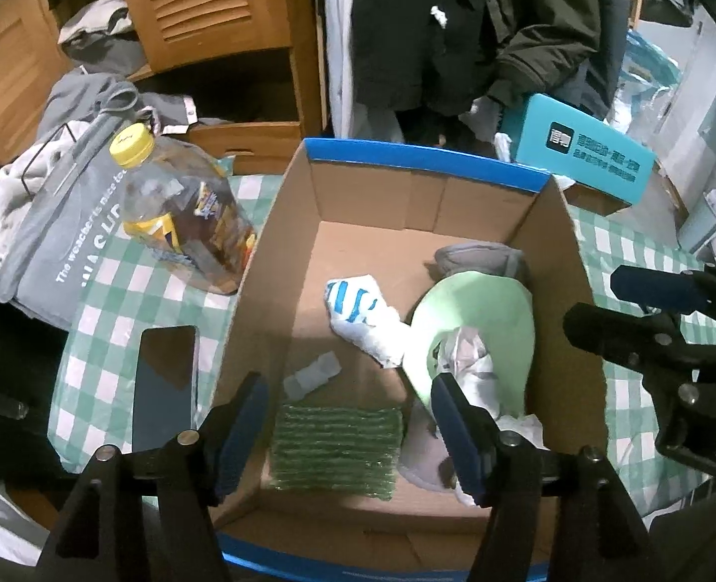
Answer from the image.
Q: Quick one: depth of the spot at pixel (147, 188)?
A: 16.2 cm
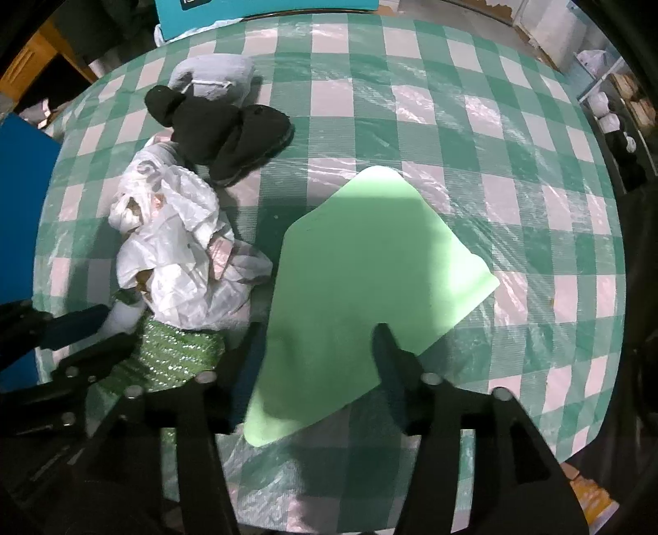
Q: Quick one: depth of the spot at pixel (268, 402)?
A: 12.3 cm
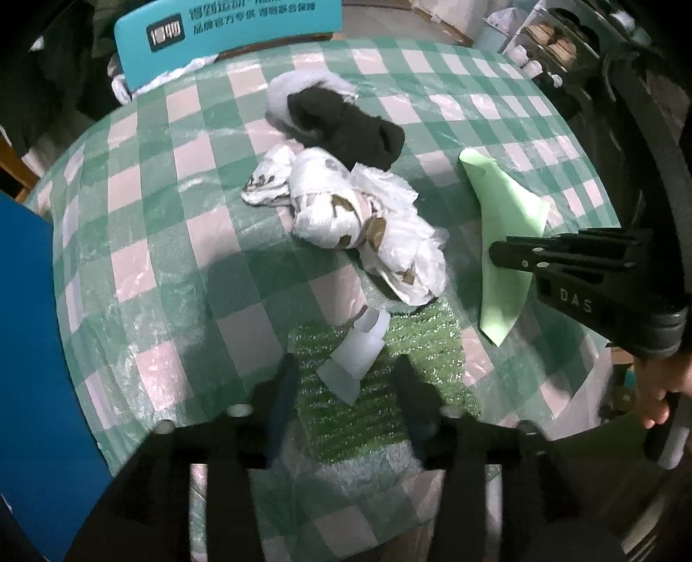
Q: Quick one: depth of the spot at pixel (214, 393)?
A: 13.0 cm
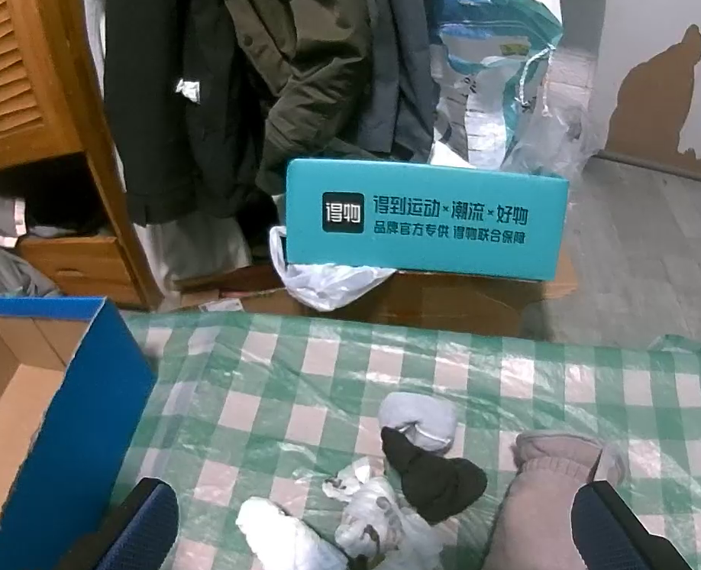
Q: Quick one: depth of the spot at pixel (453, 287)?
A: 62.0 cm
